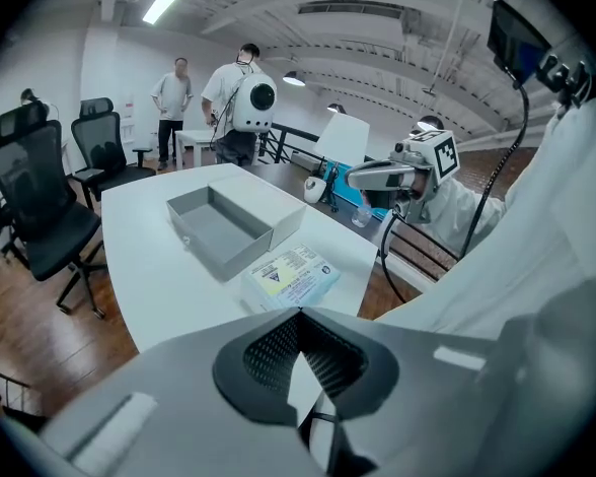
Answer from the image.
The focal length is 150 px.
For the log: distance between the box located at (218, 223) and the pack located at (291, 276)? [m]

roughly 0.250m

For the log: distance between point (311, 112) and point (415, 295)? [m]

roughly 3.719m

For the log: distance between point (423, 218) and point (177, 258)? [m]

roughly 0.474m

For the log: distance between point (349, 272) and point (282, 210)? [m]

roughly 0.222m

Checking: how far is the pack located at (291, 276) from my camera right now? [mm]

roughly 213mm

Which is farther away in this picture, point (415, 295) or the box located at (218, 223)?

point (415, 295)

